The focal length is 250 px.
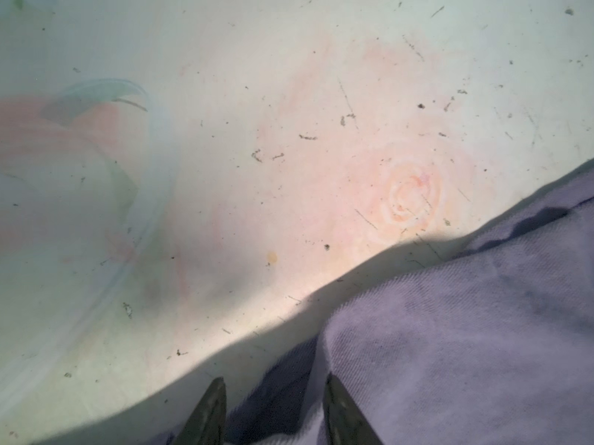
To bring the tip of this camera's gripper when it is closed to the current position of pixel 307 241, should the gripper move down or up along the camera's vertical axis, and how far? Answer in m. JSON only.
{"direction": "up", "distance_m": 0.046}

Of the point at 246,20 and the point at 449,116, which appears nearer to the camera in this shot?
the point at 246,20

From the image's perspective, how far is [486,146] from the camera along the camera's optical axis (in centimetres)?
16.7

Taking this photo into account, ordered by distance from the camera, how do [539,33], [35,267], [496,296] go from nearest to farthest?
1. [35,267]
2. [496,296]
3. [539,33]

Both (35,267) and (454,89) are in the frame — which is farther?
(454,89)

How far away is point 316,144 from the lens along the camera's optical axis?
0.15m

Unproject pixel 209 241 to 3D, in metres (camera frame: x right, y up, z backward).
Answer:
(-0.049, -0.010, -0.134)

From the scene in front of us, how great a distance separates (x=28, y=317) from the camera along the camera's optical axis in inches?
4.57

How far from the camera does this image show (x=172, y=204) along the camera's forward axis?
0.432ft

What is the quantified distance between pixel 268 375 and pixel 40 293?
0.13 meters

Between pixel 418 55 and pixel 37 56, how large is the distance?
207 mm

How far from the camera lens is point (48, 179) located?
12.1 cm

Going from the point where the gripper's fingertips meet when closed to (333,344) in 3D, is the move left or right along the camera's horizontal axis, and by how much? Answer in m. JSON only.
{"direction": "right", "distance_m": 0.029}

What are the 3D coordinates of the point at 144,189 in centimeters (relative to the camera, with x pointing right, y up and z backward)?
(-8.3, 1.6, -12.9)

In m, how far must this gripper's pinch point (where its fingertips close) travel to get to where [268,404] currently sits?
0.06

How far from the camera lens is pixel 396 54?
158 mm

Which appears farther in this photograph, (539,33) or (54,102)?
(539,33)

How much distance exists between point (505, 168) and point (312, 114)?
0.12 meters

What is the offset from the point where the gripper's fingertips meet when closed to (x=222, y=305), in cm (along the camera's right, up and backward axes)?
(-3.3, 1.4, -4.5)

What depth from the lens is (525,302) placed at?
0.16 meters

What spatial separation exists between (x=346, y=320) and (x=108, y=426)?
0.14 meters

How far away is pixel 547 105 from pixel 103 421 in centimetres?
31.3

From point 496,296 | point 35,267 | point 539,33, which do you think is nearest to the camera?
point 35,267

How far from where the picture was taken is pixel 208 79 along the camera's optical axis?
0.14 metres

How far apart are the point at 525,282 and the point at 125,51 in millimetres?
257

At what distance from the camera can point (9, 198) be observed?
117 mm

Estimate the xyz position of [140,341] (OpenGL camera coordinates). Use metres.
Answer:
(-0.086, -0.061, -0.125)
